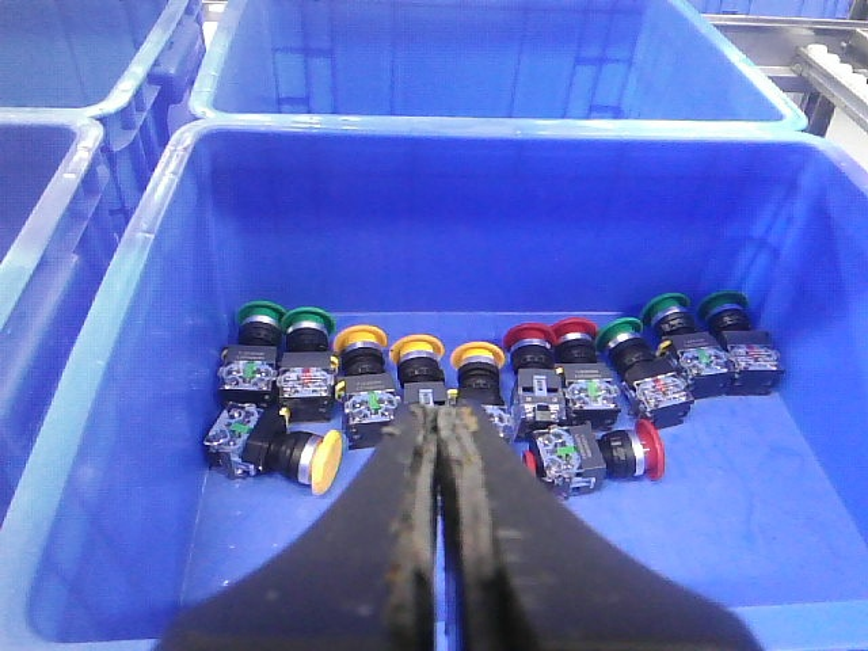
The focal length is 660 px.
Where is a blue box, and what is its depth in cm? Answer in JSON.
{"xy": [354, 64], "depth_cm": 71.3}
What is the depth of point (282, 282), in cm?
48.8
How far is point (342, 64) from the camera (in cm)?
71.2
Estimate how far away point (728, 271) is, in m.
0.518
